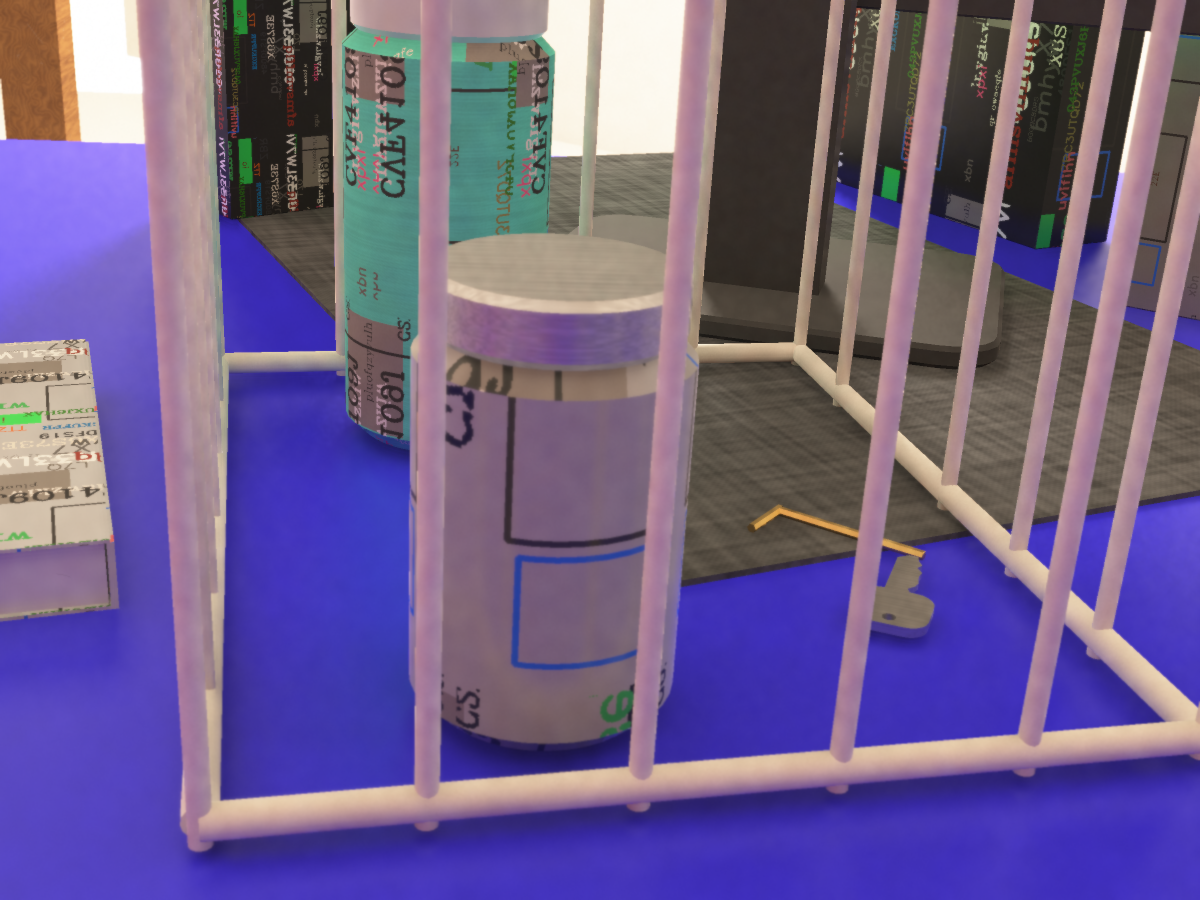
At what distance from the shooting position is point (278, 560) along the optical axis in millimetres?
432

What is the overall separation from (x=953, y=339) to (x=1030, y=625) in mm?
230

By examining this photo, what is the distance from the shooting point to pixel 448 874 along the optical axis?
30.6 centimetres

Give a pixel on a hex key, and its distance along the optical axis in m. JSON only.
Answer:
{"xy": [830, 528], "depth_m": 0.464}

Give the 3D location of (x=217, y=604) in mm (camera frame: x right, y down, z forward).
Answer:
(-99, 40, 384)

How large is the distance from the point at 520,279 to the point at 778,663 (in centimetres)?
13.7

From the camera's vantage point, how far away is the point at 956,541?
46.9cm

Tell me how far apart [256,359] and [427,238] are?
31.3 centimetres

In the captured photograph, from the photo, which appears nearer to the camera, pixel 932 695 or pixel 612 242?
pixel 612 242

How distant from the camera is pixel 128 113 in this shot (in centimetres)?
467.4

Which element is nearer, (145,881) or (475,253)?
(145,881)

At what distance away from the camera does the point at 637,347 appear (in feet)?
1.02

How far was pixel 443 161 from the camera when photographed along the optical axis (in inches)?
10.30

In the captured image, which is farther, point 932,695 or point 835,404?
point 835,404

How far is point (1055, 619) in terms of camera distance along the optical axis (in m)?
0.33

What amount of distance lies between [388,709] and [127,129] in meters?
4.41

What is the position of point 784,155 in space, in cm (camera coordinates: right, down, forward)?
(8.2, -13.1, 66.0)

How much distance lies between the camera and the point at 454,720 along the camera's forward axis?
1.121ft
